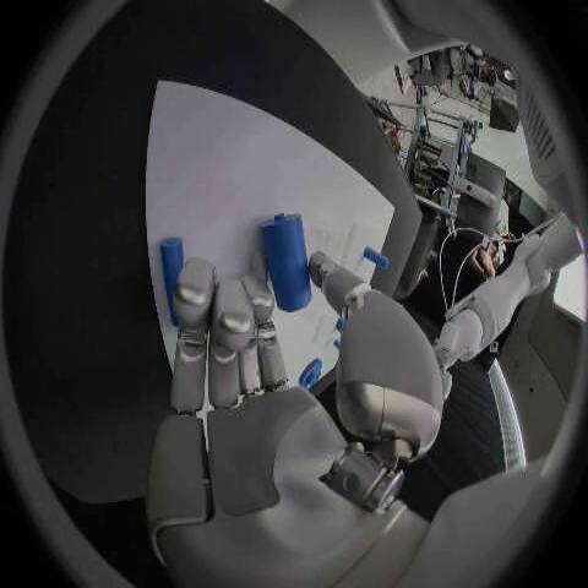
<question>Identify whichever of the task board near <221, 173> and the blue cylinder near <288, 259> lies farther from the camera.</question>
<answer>The blue cylinder.</answer>
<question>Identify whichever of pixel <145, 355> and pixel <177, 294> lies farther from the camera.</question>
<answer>Pixel <145, 355>.</answer>
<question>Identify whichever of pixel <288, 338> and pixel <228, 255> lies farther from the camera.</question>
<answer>Pixel <288, 338>.</answer>
